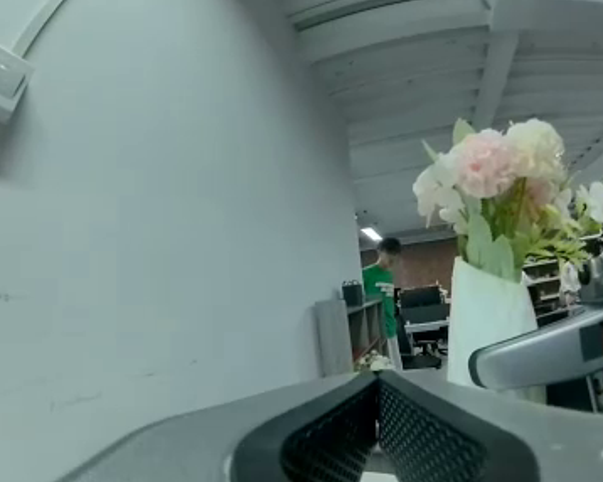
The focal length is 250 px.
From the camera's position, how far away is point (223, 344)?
2.010 ft

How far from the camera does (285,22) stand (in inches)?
48.80

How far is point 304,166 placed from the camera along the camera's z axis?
4.106 feet

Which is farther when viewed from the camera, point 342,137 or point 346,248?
point 342,137

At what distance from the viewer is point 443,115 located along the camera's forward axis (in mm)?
1988

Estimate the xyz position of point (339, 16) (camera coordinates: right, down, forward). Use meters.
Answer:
(0.131, -1.340, 1.240)

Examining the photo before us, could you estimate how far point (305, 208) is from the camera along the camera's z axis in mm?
1197

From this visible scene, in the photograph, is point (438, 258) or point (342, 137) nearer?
point (342, 137)

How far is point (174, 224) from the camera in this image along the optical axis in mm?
566

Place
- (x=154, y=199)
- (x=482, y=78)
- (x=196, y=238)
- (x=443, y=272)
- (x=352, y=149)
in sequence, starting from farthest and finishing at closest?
(x=443, y=272)
(x=352, y=149)
(x=482, y=78)
(x=196, y=238)
(x=154, y=199)

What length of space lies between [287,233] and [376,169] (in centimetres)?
242.1

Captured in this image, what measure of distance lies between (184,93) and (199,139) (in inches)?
4.94

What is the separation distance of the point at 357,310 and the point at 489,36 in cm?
198.2

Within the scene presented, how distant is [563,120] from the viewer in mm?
1664

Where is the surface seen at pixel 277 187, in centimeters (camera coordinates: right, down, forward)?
(-9.6, -20.1, 99.3)

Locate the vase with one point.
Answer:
(487, 319)

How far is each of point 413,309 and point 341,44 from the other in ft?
10.650

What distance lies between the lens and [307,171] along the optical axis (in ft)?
4.217
